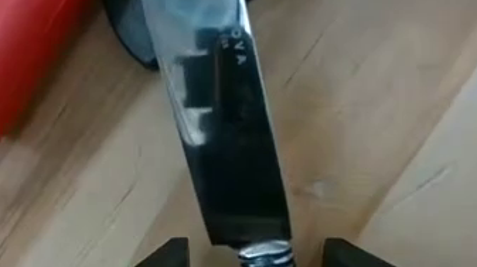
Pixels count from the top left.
Prompt: If an object sitting exactly at the photo's centre swapped places with the red handle, which way would the red handle move, right or left?
Response: right

Prompt: For a narrow frame that holds only half the photo, left or right, which half should go in so the red handle is excluded?
Response: right

